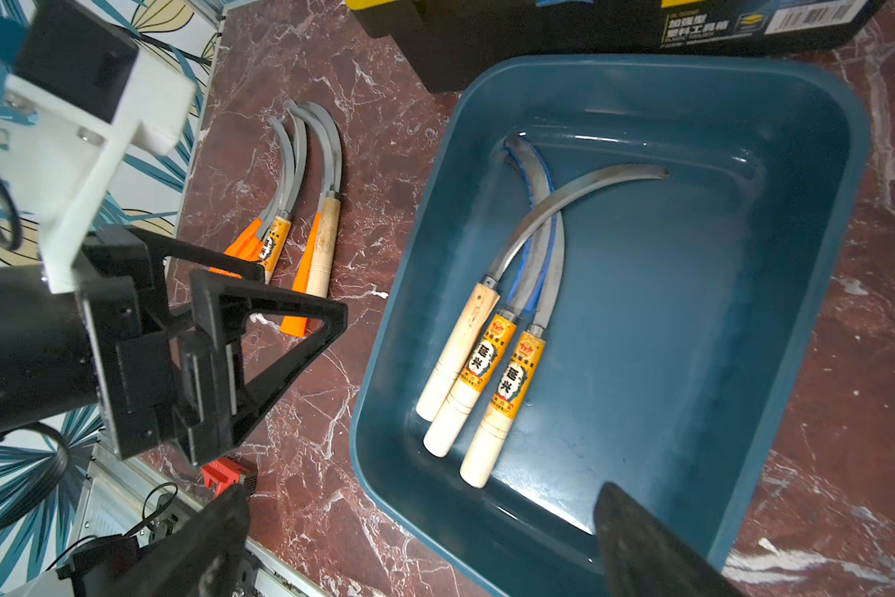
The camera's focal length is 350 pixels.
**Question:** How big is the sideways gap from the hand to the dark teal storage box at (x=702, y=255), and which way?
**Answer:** 213 millimetres right

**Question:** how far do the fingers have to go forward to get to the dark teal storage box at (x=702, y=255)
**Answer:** 189 millimetres

